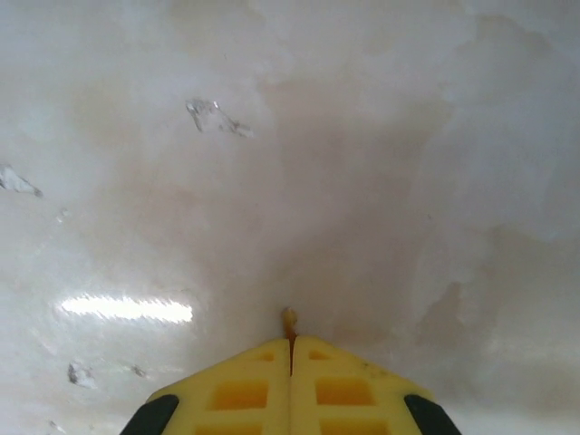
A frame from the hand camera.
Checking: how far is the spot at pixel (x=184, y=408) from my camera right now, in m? 0.061 meters.
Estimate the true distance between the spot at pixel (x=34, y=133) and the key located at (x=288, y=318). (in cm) I'd say 7.7 centimeters.
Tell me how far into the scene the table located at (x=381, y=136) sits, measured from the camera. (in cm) Roughly 8.4 centimeters.
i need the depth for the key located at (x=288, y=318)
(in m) Its depth is about 0.092 meters.
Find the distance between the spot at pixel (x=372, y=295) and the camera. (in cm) Roughly 9.1 centimeters from the viewpoint.
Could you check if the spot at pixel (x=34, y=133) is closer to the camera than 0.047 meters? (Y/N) N
